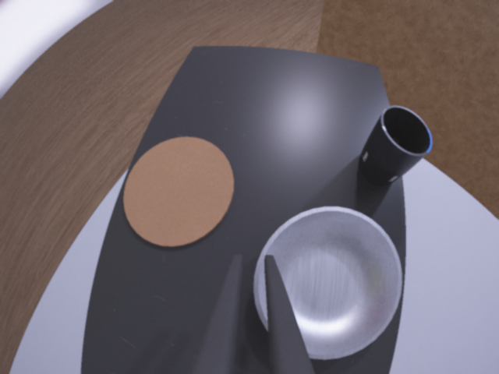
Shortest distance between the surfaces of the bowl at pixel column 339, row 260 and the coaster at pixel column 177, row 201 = 47 mm
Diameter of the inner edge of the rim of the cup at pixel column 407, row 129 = 43 mm
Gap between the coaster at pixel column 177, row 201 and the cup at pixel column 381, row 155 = 113 mm
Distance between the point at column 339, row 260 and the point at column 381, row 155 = 85 mm
